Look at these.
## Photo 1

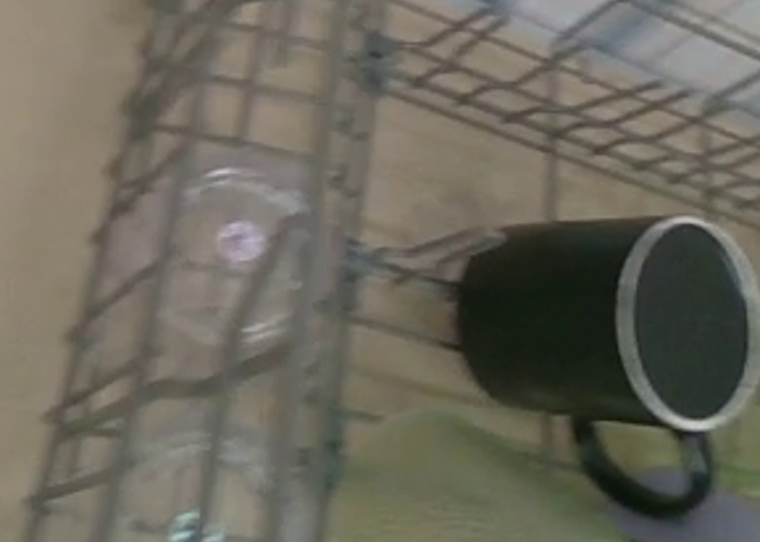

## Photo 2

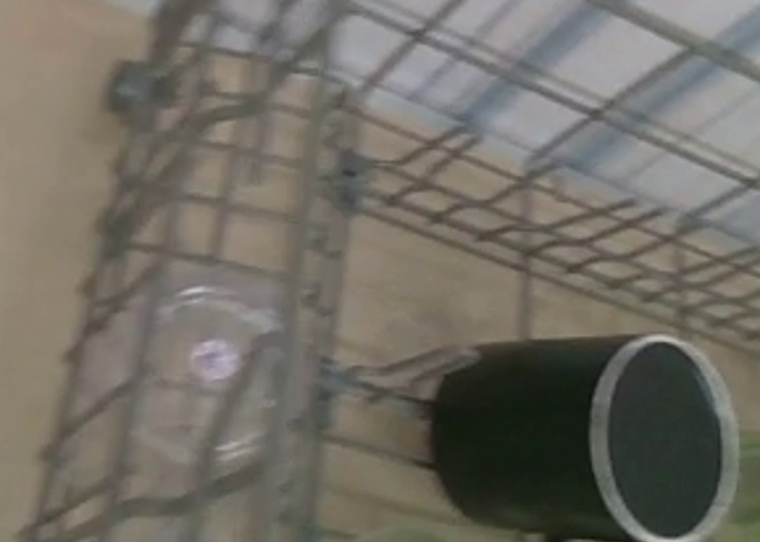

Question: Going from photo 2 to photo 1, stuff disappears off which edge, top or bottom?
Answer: top

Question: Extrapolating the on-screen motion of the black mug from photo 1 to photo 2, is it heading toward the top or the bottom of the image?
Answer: the bottom

